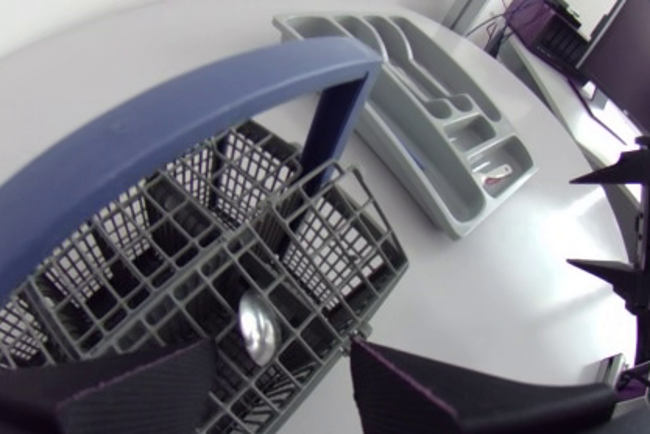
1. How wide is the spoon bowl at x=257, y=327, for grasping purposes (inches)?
0.7 inches.
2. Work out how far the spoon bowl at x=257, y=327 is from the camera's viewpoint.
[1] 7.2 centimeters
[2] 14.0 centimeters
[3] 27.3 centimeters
2
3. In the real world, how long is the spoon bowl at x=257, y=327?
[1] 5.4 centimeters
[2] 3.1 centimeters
2
